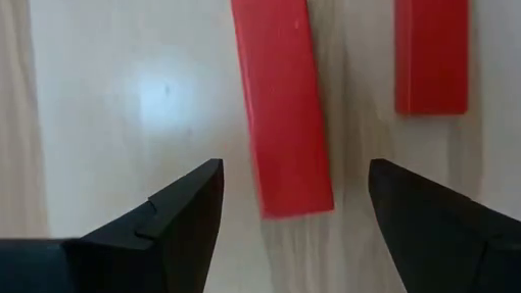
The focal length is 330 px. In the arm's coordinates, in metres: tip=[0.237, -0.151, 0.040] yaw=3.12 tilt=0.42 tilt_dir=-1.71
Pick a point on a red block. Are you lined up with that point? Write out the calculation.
Red block: at (280, 99)
Going straight down, the gripper lands at: (287, 170)
Offset right in the image ≈ -0.003 m
Offset up in the image ≈ 0.027 m
Image right, in the arm's axes = (cos(yaw), sin(yaw)) = (cos(3.12), sin(3.12)) = (-1.000, 0.022)
Image up, in the arm's axes = (-sin(yaw), cos(yaw)) = (-0.022, -1.000)
Move = offset right × image right + offset up × image up = -0.003 × (-1.000, 0.022) + 0.027 × (-0.022, -1.000) = (0.002, -0.027) m
Target = tip + move = (0.237, -0.151) + (0.002, -0.027) = (0.239, -0.178) m
Distance to move = √(0.002² + (-0.027)²) = 0.027 m
Lined up (within 0.02 m)? 0.027 ≥ 0.02, so no
